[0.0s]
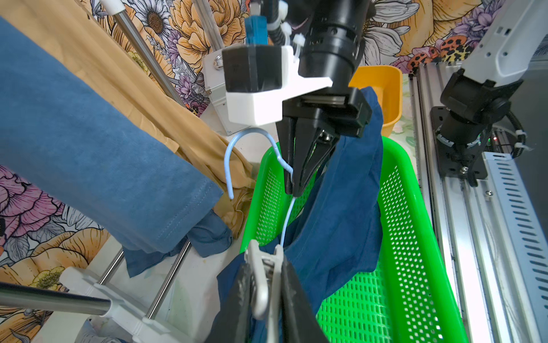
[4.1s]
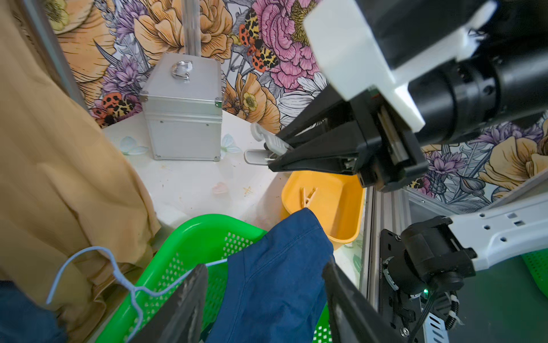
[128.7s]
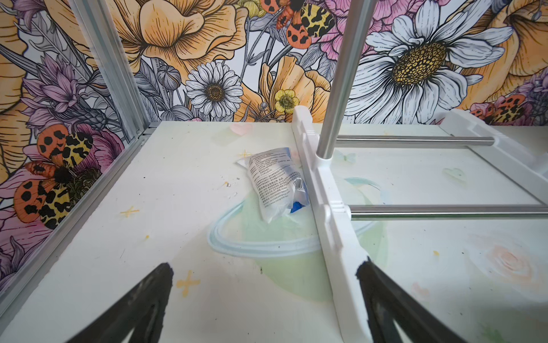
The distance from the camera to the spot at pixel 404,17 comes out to 37.0 cm.
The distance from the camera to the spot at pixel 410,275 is 22.1 cm.
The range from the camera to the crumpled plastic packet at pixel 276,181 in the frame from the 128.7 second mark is 27.5 cm.
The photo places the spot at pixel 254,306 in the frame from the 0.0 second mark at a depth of 7.7 cm.
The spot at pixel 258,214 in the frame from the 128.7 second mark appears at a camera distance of 27.6 cm.
